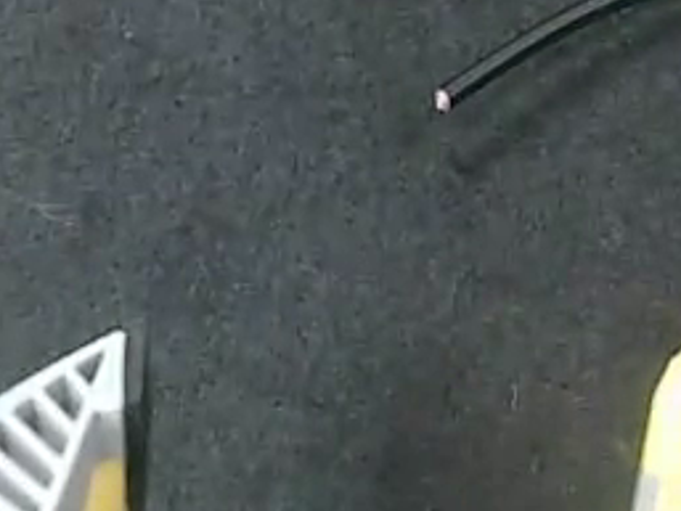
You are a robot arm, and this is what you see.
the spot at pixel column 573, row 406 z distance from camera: 19.5 cm
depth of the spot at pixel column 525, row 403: 19.4 cm
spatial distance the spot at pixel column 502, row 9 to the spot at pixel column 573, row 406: 6.9 cm
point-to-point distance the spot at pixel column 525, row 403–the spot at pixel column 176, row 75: 7.8 cm
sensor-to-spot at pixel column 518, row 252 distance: 20.0 cm
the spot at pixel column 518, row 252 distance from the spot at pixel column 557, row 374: 2.0 cm
